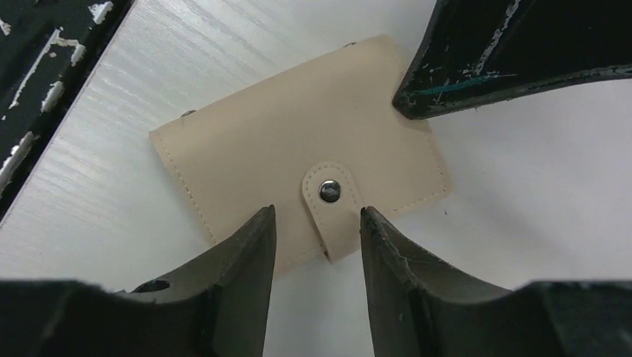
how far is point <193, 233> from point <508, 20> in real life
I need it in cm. They're about 13.6 centimetres apart.
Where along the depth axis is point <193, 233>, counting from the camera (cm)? The camera is 15.5 centimetres from point <193, 233>.
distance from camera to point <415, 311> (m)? Somewhere near 0.061 metres.
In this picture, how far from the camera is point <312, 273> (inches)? Maybe 7.0 inches.
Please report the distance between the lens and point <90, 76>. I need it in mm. About 134 millimetres.
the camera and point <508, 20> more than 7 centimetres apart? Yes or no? Yes.
